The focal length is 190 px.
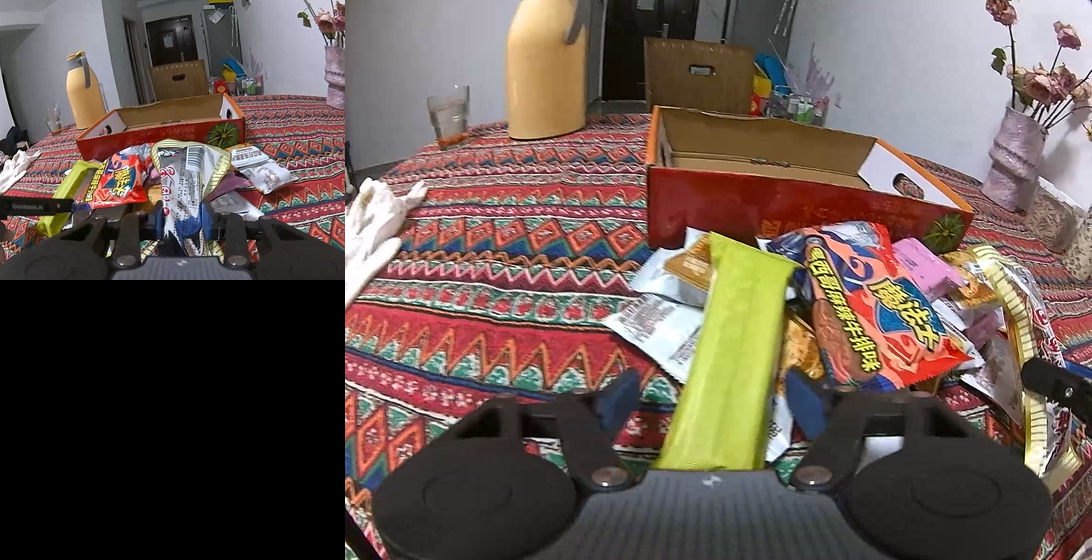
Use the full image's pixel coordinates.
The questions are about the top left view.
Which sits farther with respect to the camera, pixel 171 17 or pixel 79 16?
pixel 171 17

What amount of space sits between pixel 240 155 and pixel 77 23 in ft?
10.898

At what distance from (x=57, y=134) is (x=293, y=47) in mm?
1512

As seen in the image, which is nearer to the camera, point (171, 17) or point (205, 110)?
point (205, 110)

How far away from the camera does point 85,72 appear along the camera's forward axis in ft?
1.999

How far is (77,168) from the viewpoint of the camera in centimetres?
26.9

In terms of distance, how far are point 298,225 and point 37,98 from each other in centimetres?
406.9

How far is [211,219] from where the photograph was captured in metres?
0.093

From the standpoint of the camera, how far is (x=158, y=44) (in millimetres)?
4463

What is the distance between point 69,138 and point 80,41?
271.4 centimetres

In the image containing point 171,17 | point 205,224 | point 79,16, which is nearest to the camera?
point 205,224

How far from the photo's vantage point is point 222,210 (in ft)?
0.635

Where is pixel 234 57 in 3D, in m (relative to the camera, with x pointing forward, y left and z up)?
(2.786, -0.991, 1.387)

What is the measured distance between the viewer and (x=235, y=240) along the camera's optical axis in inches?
2.56

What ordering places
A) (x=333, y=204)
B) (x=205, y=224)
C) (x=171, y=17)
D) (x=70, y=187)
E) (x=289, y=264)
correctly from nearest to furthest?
(x=289, y=264)
(x=205, y=224)
(x=333, y=204)
(x=70, y=187)
(x=171, y=17)

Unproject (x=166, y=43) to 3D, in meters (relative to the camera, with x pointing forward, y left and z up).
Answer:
(4.436, 0.180, 2.486)

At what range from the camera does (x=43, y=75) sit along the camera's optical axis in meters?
2.766

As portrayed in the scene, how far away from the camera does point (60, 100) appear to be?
2968 mm

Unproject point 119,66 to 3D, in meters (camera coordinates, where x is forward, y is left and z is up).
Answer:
(2.945, 0.900, 1.251)

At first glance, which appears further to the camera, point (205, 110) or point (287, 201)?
point (205, 110)

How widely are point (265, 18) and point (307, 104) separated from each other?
1.362 m

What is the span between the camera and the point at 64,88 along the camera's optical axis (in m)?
2.862

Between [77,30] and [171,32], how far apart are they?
8.448 ft
